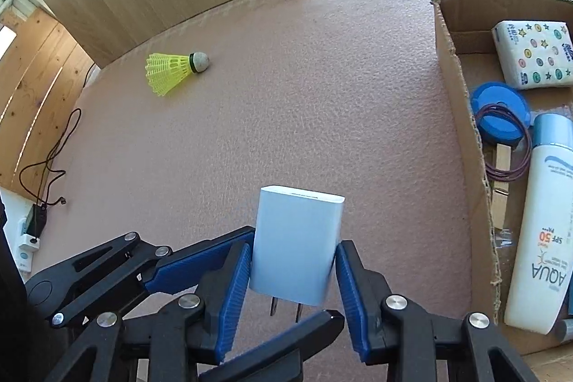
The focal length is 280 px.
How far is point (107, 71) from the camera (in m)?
0.536
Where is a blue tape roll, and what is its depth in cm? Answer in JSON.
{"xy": [499, 114], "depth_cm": 15.5}
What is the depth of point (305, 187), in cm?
22.2
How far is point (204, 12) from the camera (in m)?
0.425
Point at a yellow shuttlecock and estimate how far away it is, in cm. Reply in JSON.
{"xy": [174, 71], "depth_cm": 32.3}
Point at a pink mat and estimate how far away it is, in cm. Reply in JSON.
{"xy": [290, 87], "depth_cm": 26.7}
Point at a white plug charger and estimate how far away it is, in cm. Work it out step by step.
Position in the image: (297, 237)
Endpoints: (252, 249), (333, 260)
Span in pixels = √((333 - 252)² + (260 - 249)²) = 82 px
Real span ≈ 3.4 cm
Depth = focal length · real span / span in pixels = 280 · 3.4 / 82 = 11.6 cm
